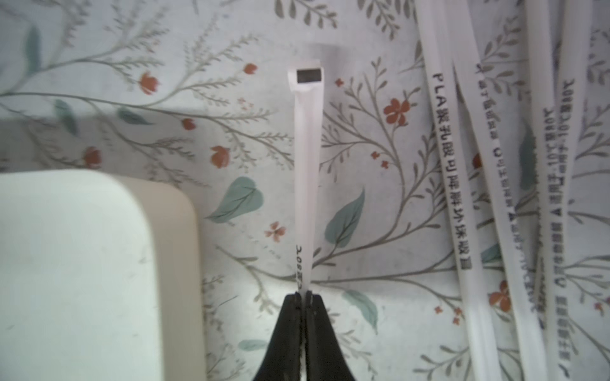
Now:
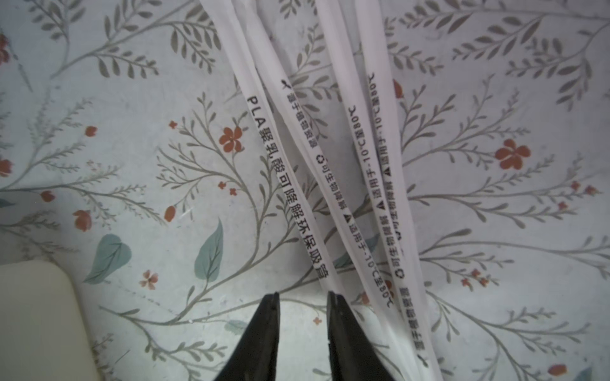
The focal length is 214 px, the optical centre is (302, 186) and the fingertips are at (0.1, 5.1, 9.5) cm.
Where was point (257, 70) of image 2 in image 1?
[451, 48]
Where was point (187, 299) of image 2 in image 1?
[310, 259]
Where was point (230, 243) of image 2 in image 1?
[368, 214]
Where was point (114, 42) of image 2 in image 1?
out of view
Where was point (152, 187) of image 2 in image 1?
[301, 140]
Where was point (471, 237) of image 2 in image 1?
out of view
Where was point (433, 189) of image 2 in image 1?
[591, 209]
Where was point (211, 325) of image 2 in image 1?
[328, 290]
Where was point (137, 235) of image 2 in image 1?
[274, 185]
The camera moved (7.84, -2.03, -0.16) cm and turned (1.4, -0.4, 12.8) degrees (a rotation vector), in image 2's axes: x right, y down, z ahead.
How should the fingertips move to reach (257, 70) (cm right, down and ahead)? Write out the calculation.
Same point in image 1: (451, 48)
Lens distortion: small
Corrected for the turn = (451, 48) rotated by (-1.4, 0.4, -12.8) degrees = (417, 26)
Shift in x = 417 − 257 = 160 px
Pixels from centre = 417 − 302 = 115 px
Depth = (focal length × move right − pixels from centre × move ahead) ÷ shift = (214 × 7.84 − 115 × (-0.16)) ÷ 160 = (1677.76 − (-18.4)) ÷ 160 = 1696.16 ÷ 160 = 10.6 cm
Right of the camera ≈ -2.2 cm
Down from the camera ≈ -5.4 cm
From the fingertips = (right, down, depth) − fingertips = (-2.2, -5.4, 10.6) − (0.1, 5.1, 9.5) = (-2.3, -10.5, 1.1) cm
Between the fingers? no
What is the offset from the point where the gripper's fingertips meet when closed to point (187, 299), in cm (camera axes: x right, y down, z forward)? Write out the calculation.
Same point in image 1: (310, 259)
Lens distortion: small
Corrected for the turn = (310, 259) rotated by (-1.4, 0.4, -12.8) degrees = (328, 261)
Shift in x = 328 − 187 = 141 px
Pixels from centre = 328 − 302 = 26 px
Depth = (focal length × move right − pixels from centre × move ahead) ÷ shift = (214 × 7.84 − 26 × (-0.16)) ÷ 141 = (1677.76 − (-4.16)) ÷ 141 = 1681.92 ÷ 141 = 11.9 cm
Right of the camera ≈ -6.4 cm
Down from the camera ≈ 5.9 cm
From the fingertips = (right, down, depth) − fingertips = (-6.4, 5.9, 11.9) − (0.1, 5.1, 9.5) = (-6.5, 0.8, 2.4) cm
Between the fingers? no
